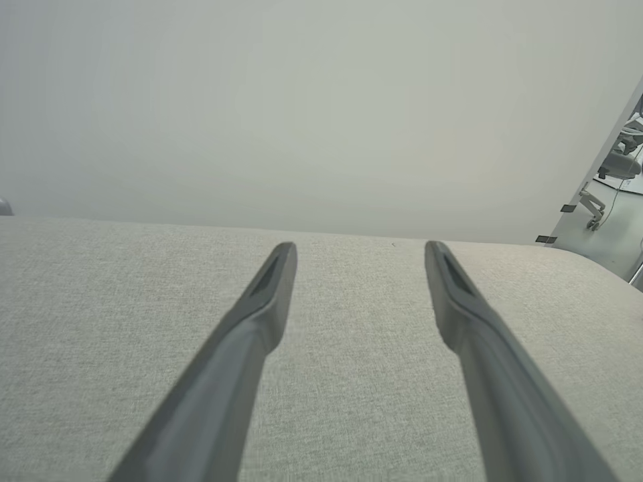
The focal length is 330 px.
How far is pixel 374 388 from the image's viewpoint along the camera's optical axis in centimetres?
24.3

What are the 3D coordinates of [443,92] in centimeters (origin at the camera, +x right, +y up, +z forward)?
(22.3, 27.1, 56.9)

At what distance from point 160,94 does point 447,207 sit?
589 mm

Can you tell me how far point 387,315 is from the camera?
1.024 feet

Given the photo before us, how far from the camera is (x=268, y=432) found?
0.21 m

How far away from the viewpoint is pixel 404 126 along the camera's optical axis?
23.50 inches

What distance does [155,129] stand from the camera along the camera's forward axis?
1.837ft

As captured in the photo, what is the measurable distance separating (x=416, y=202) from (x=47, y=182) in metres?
0.69

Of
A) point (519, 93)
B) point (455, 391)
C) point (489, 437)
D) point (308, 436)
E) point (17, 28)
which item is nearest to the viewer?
point (489, 437)

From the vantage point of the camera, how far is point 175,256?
1.125 feet

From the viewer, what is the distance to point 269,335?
82mm

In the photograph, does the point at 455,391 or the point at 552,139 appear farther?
the point at 552,139

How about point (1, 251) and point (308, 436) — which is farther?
point (1, 251)

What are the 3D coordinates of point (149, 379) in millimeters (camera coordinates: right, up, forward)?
(-112, -90, 224)

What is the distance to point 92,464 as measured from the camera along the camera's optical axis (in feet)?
0.59

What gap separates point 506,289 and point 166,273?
1.259 feet

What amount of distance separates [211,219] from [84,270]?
36.5 cm

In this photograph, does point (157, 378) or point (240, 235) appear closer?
point (157, 378)

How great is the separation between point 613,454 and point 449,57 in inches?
22.62

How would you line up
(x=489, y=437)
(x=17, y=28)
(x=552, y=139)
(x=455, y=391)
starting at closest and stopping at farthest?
(x=489, y=437)
(x=455, y=391)
(x=17, y=28)
(x=552, y=139)

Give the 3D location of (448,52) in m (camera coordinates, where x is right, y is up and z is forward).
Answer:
(0.218, 0.325, 0.531)

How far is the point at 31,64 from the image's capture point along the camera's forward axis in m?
0.49

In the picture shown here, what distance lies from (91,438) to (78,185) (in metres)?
0.55
